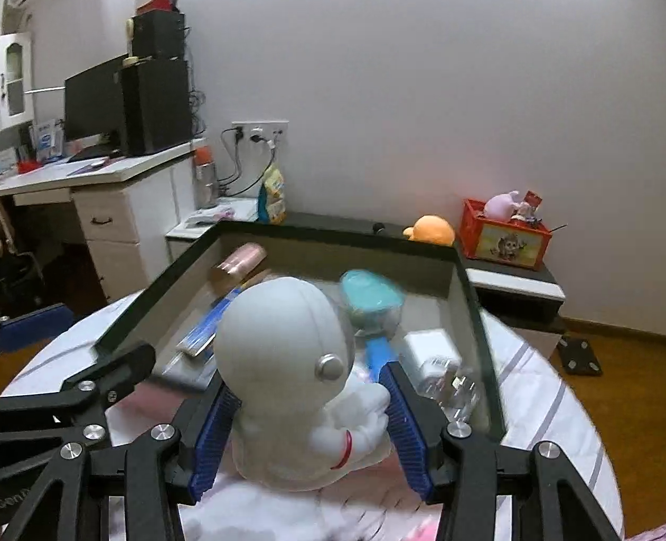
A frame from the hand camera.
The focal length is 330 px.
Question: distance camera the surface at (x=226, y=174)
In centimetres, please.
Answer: Approximately 133.3 centimetres

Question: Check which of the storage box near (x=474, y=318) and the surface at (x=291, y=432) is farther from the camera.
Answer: The storage box near (x=474, y=318)

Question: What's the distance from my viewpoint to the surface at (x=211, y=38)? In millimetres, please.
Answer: Approximately 1034 millimetres

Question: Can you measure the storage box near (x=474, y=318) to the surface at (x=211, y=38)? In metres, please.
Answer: Approximately 1.417 metres

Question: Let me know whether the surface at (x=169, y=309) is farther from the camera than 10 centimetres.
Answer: Yes

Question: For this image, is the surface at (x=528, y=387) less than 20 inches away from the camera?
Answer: Yes

